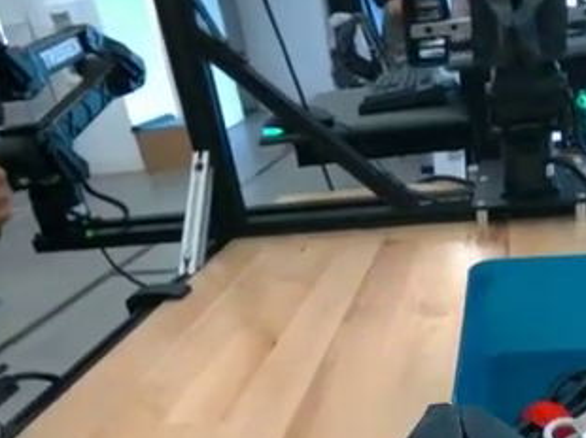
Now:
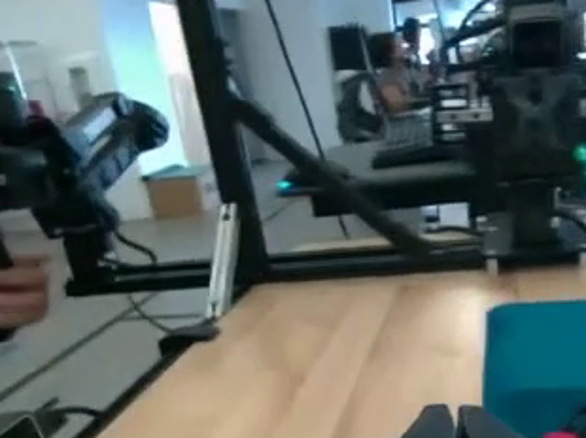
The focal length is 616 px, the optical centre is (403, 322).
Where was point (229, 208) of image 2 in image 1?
[202, 156]
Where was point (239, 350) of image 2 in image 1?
[209, 309]
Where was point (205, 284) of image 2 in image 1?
[177, 238]
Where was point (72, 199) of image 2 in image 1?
[34, 146]
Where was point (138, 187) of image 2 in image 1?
[128, 139]
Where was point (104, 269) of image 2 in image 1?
[74, 223]
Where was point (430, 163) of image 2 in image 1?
[421, 108]
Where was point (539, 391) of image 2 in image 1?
[527, 354]
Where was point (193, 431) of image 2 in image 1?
[155, 398]
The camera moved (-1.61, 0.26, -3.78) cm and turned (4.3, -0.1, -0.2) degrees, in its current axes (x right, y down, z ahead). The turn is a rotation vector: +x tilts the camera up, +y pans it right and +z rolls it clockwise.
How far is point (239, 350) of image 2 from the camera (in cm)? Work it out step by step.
In image 1: (209, 309)
Lens distortion: small
Corrected for the turn = (209, 309) rotated by (-4.3, 0.1, 0.2) degrees = (210, 355)
Disparity in x = 210 − 239 = -29 px
Pixels from centre = 210 − 403 = -193 px
Depth = (focal length × move right − pixels from centre × move ahead) / disparity = (616 × (-1.61) − (-193) × (-3.78)) / (-29) = (-991.76 − 729.54) / (-29) = -1721.3 / (-29) = 59.4 cm
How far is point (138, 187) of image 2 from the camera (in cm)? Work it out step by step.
In image 1: (128, 139)
Lens distortion: small
Corrected for the turn = (128, 139) rotated by (-4.3, 0.1, 0.2) degrees = (135, 187)
Disparity in x = 135 − 138 = -3 px, too small to triangulate
Depth by eye ≈ 459.9 cm
